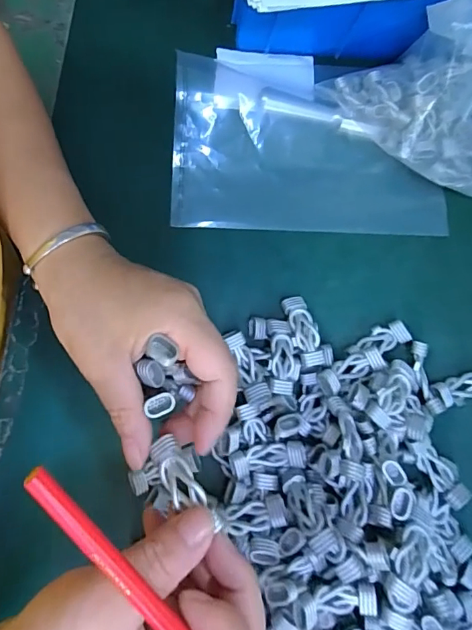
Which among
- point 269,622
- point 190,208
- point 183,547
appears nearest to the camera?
point 183,547

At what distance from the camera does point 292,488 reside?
1.016ft

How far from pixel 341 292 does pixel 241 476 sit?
5.44 inches

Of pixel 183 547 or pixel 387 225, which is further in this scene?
pixel 387 225

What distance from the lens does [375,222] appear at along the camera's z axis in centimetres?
34.7

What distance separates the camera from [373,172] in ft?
1.115

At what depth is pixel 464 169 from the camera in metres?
0.329

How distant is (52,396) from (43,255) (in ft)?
0.393

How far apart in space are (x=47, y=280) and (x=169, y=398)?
87 mm

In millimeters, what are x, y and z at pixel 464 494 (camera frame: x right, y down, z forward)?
(129, 97, 325)

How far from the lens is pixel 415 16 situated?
0.299 m

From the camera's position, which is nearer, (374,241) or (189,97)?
(189,97)

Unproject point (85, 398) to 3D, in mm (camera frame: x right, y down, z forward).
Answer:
(-103, 52, 316)

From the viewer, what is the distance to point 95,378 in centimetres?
22.9

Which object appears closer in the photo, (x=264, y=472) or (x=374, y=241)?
(x=264, y=472)

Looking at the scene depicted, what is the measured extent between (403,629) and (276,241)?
22.3 centimetres

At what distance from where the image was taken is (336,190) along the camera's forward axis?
1.114 feet

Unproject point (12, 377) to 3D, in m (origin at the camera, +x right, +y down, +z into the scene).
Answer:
(-0.152, 0.039, 0.306)

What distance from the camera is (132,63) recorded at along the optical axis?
31.5 centimetres

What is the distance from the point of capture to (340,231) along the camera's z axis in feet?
1.130

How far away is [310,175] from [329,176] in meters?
0.014

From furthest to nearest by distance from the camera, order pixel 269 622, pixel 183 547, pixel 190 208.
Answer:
1. pixel 190 208
2. pixel 269 622
3. pixel 183 547

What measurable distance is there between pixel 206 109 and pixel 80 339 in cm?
19.4
